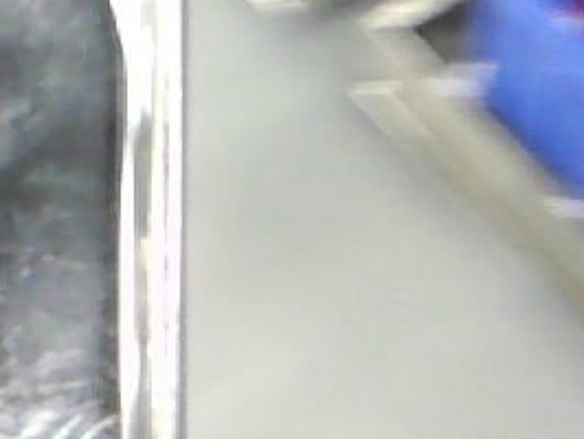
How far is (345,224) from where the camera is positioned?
1025 millimetres

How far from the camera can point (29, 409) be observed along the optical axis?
167mm

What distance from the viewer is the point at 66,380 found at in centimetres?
17.1

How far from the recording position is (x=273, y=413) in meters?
1.024

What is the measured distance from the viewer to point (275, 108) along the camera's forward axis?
1108mm

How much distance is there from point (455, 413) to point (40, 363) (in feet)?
2.824

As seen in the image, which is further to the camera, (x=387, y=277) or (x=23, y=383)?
(x=387, y=277)

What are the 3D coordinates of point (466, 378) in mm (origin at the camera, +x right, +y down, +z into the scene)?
(154, 143, 997)

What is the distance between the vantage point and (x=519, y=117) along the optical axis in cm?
113.3

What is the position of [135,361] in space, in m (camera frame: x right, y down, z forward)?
(-0.024, 0.022, 0.166)

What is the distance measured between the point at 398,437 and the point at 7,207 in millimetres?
859

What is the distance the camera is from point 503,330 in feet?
3.265

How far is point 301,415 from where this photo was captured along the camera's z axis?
1.013 metres

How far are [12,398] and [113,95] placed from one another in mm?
55

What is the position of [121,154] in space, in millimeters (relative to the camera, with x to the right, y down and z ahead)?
(-29, -11, 183)

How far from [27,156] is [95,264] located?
0.070ft

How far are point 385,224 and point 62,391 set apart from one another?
0.855 metres

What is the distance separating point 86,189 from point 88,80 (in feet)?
0.062

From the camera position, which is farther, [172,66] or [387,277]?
[387,277]

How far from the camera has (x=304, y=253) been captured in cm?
102.5
